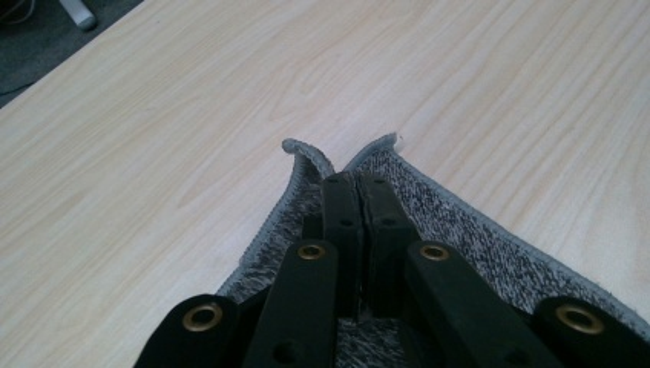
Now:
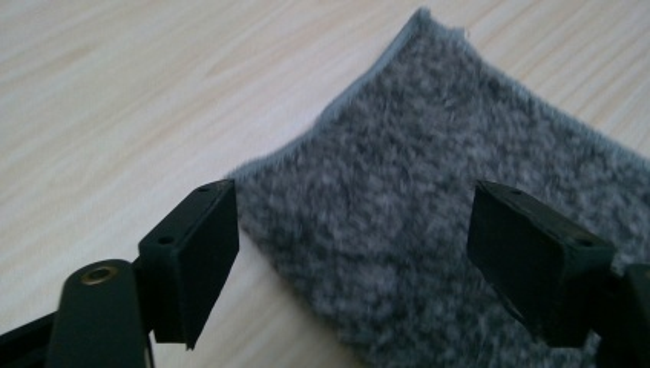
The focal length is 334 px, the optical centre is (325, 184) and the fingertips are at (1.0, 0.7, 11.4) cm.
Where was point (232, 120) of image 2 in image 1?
[202, 247]
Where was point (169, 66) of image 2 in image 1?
[147, 202]
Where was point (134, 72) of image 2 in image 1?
[119, 212]
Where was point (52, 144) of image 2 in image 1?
[59, 289]
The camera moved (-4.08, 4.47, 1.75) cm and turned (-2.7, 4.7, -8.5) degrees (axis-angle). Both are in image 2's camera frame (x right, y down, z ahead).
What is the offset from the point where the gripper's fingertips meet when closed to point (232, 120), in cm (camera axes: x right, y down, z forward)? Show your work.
Same point in image 1: (202, 247)
Lens distortion: small
With the camera's turn undone = (202, 247) rotated by (2.7, -4.7, 8.5) degrees = (164, 211)
Shift in y = 211 - 120 = 91 px
Pixels from centre = 211 - 184 = 27 px
Depth = (focal length * move down - pixels from centre * move ahead) / shift = (334 * 4.47 - 27 * 1.75) / 91 = (1492.98 - 47.25) / 91 = 1445.73 / 91 = 15.9 cm
Right of the camera = (x - centre x) * depth / focal length = (232 - 325) * 15.9 / 334 = -4.4 cm
Down from the camera = (y - centre y) * depth / focal length = (120 - 184) * 15.9 / 334 = -3.0 cm
Offset = (right, down, depth) - fingertips = (-4.4, -3.0, 15.9) - (1.0, 0.7, 11.4) = (-5.4, -3.7, 4.5) cm
Between the fingers? no
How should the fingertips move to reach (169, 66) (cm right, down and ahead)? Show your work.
Same point in image 1: (147, 202)
Lens distortion: small
With the camera's turn undone = (147, 202) rotated by (2.7, -4.7, 8.5) degrees = (111, 157)
Shift in y = 157 - 66 = 91 px
Pixels from centre = 157 - 184 = -27 px
Depth = (focal length * move down - pixels from centre * move ahead) / shift = (334 * 4.47 - (-27) * 1.75) / 91 = (1492.98 - (-47.25)) / 91 = 1540.23 / 91 = 16.9 cm
Right of the camera = (x - centre x) * depth / focal length = (169 - 325) * 16.9 / 334 = -7.9 cm
Down from the camera = (y - centre y) * depth / focal length = (66 - 184) * 16.9 / 334 = -6.0 cm
Offset = (right, down, depth) - fingertips = (-7.9, -6.0, 16.9) - (1.0, 0.7, 11.4) = (-8.9, -6.7, 5.5) cm
Between the fingers? no
